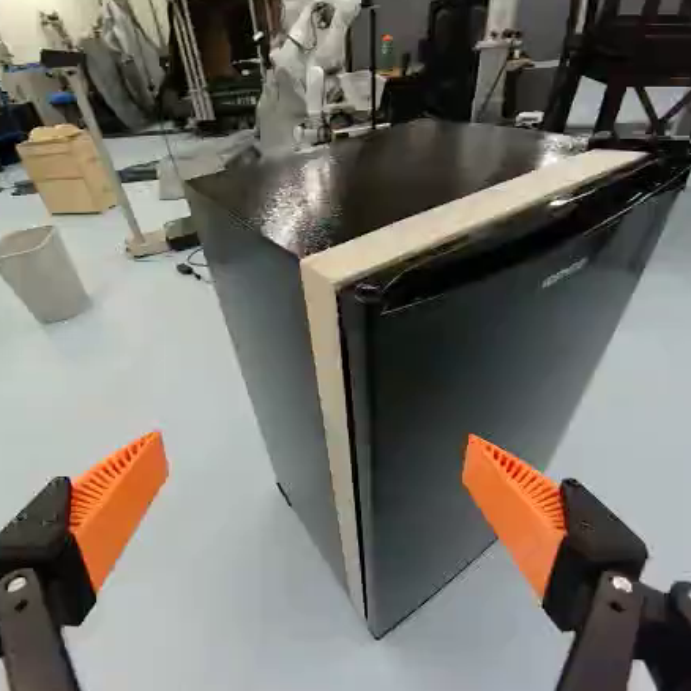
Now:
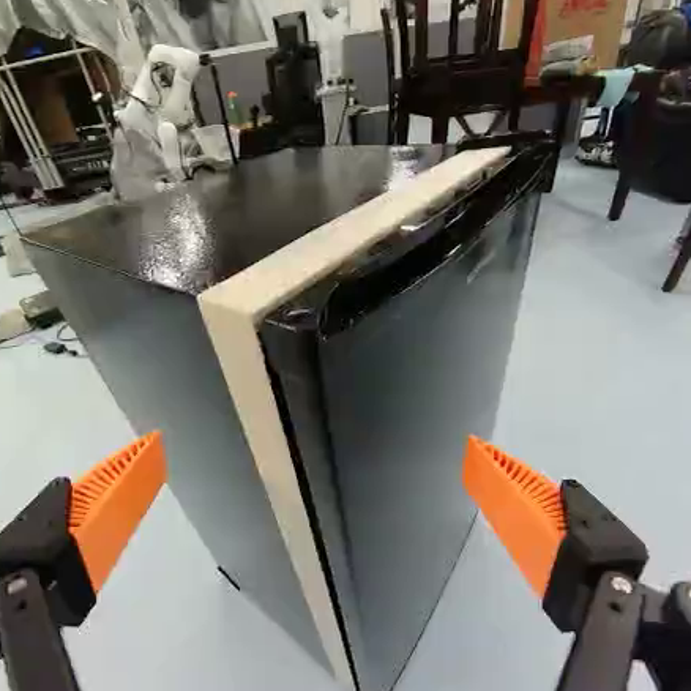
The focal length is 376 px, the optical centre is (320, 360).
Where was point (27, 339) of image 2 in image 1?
[165, 257]
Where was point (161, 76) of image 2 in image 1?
[321, 16]
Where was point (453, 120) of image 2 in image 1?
[631, 91]
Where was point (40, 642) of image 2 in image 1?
on the gripper
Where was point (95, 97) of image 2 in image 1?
[256, 35]
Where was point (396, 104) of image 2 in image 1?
[568, 63]
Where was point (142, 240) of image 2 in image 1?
[268, 197]
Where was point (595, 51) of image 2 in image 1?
out of view
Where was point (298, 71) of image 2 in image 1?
[463, 17]
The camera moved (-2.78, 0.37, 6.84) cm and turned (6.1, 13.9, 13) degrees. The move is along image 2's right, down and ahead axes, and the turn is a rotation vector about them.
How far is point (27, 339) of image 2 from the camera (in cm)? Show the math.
Match in image 1: (165, 257)
Lens distortion: small
Corrected for the turn = (165, 257) rotated by (-6.1, -13.9, -13) degrees = (31, 340)
Shift in x = 31 - 27 = 4 px, too small to triangulate
Depth ≈ 196.6 cm
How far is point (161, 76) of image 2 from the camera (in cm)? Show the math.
Match in image 1: (321, 16)
Lens distortion: too large to triangulate
Depth ≈ 204.3 cm
